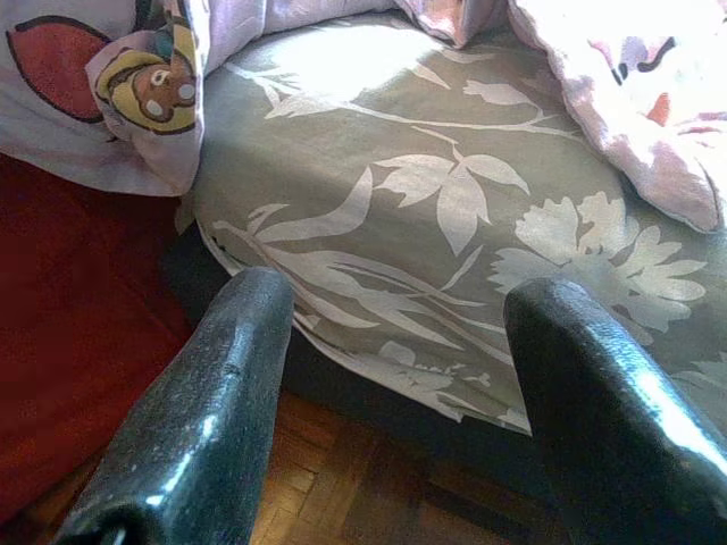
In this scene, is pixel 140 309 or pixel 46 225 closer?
pixel 46 225

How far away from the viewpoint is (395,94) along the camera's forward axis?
0.292 metres

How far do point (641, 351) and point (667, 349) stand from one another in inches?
8.95

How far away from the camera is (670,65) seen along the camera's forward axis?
27.5cm

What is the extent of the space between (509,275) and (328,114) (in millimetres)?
151

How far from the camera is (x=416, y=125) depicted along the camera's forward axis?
283mm

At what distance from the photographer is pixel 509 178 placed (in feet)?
0.868

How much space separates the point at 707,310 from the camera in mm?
238

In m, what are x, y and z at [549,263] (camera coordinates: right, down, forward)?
(0.104, -0.005, 0.258)

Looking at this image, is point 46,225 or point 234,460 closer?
point 234,460

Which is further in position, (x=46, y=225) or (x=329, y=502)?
(x=329, y=502)

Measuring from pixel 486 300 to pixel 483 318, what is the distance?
1.7cm

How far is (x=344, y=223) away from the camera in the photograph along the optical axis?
30.2cm

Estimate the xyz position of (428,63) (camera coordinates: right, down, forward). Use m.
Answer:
(0.042, -0.141, 0.306)

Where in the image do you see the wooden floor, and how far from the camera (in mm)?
[375,500], 558 mm

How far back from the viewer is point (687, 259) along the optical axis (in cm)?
23.8

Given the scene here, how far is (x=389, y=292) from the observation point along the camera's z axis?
1.084 feet

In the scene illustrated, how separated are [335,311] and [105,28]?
244 millimetres
